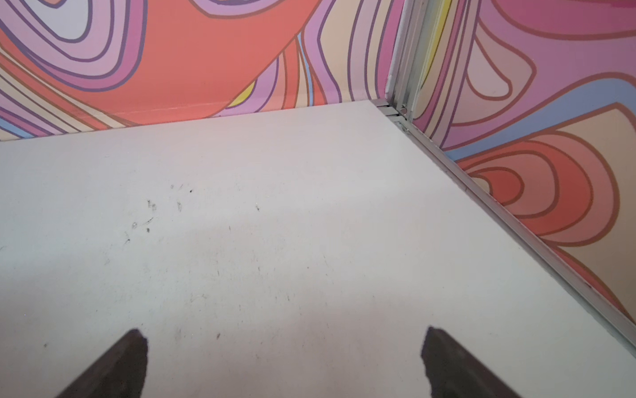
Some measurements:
The camera is separated from the surface at x=18, y=355 by 0.17 meters.
The camera is separated from the surface at x=618, y=391 by 0.20 meters.
The camera is separated from the surface at x=632, y=376 by 0.21 meters.
The camera is separated from the surface at x=111, y=351 by 0.08 meters.
The camera is separated from the surface at x=115, y=39 by 0.33 meters.
The camera is separated from the surface at x=425, y=16 by 0.41 meters.
